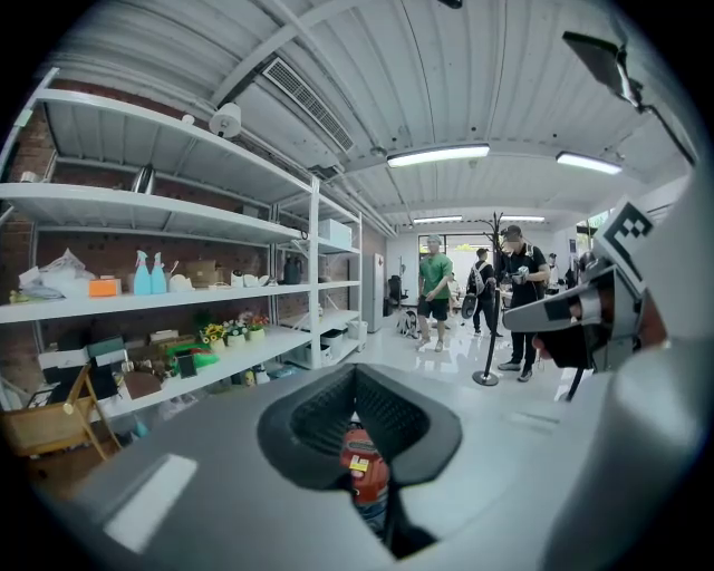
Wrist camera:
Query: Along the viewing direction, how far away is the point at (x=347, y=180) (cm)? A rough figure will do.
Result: The point at (x=347, y=180) sits about 277 centimeters away.
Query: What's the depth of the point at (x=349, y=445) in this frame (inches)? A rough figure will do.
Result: I'd estimate 20 inches.
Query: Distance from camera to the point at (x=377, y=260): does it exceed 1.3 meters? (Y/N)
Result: Y.
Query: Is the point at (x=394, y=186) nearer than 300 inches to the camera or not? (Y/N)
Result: Y.
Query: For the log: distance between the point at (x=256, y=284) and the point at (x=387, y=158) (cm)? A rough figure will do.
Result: Just about 191 centimeters.
